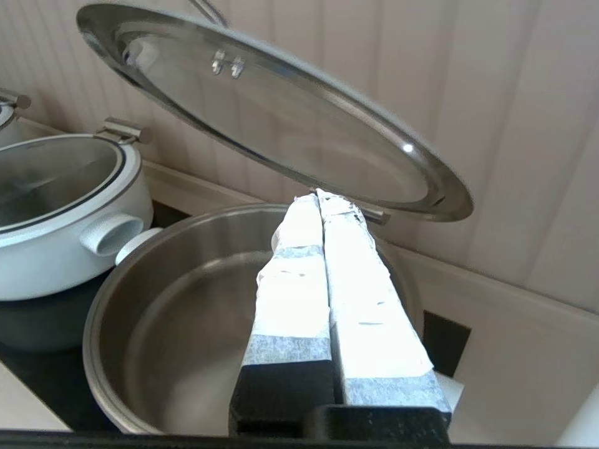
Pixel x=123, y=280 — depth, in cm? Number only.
43.5
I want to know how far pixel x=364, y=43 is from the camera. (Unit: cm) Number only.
45.7
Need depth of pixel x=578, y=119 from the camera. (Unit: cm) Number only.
38.8
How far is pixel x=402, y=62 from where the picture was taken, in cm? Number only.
44.5
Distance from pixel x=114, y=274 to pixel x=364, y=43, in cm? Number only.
38.3
